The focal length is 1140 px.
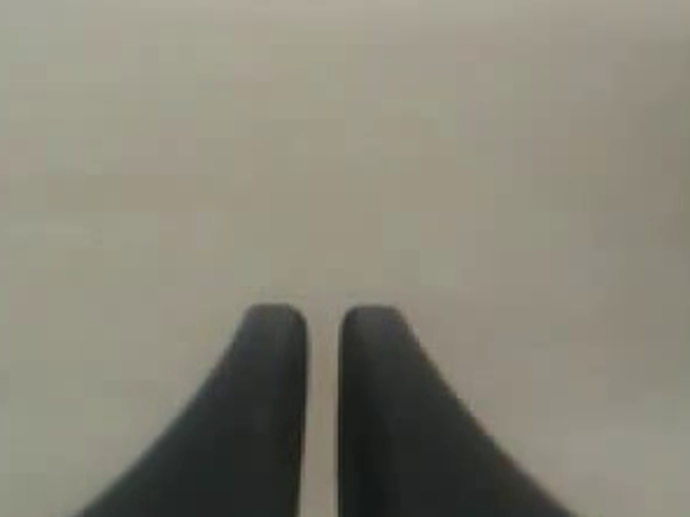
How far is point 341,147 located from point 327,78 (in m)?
0.050

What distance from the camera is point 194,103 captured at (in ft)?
1.478

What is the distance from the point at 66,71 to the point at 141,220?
0.109 m

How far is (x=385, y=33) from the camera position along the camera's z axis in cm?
48.7

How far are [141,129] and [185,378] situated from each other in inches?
5.22

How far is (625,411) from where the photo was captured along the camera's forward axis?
327 mm

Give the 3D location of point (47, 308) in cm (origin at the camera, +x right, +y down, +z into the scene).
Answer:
(-9.3, 1.5, 36.4)

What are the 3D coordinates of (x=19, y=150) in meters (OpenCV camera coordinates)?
(-0.122, -0.041, 0.429)

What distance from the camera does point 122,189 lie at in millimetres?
409

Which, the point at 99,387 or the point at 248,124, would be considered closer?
the point at 99,387

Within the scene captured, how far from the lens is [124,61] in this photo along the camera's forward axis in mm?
477

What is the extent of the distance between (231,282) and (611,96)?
17.3 centimetres

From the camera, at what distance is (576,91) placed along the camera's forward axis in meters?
0.448

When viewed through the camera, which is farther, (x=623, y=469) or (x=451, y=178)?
(x=451, y=178)

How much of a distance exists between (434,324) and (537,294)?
0.035 meters

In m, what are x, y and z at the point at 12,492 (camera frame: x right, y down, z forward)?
(-0.088, 0.061, 0.313)

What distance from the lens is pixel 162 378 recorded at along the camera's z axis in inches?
13.42

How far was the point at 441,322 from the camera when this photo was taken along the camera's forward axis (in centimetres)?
35.5

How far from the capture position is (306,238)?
38.6cm
